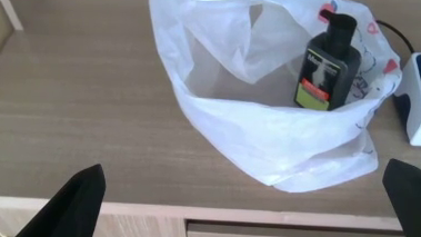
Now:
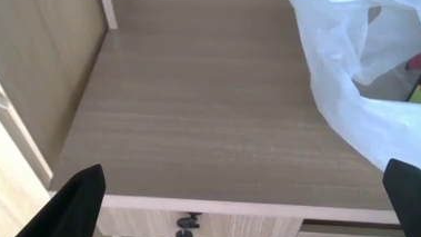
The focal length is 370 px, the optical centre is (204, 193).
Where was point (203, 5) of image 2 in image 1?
[114, 5]
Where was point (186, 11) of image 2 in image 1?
[95, 12]
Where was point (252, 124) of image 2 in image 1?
[135, 124]
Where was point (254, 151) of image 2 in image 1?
[130, 151]
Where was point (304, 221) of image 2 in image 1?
[186, 221]
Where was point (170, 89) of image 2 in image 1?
[61, 90]
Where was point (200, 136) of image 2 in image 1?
[80, 136]
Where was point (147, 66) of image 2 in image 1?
[43, 67]
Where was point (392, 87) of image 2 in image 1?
[284, 86]
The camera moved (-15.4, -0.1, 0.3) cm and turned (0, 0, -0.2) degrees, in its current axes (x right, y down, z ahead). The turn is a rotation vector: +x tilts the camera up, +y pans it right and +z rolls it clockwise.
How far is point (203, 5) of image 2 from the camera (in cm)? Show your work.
Same point in image 1: (114, 5)
Lens distortion: small
With the camera's turn undone = (114, 5) rotated by (0, 0, 0.2) degrees = (115, 5)
Disparity in x = 115 - 203 = -88 px
Pixels from centre = 115 - 204 = -89 px
Depth = (focal length × move right - pixels from centre × move ahead) / disparity = (370 × (-15.4) - (-89) × 0.3) / (-88) = (-5698 - (-26.7)) / (-88) = -5671.3 / (-88) = 64.4 cm
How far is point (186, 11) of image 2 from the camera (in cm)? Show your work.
Same point in image 1: (95, 12)
Lens distortion: small
With the camera's turn undone = (95, 12) rotated by (0, 0, 0.2) degrees = (96, 12)
Disparity in x = 96 - 186 = -90 px
Pixels from centre = 96 - 204 = -108 px
Depth = (focal length × move right - pixels from centre × move ahead) / disparity = (370 × (-15.4) - (-108) × 0.3) / (-90) = (-5698 - (-32.4)) / (-90) = -5665.6 / (-90) = 63.0 cm
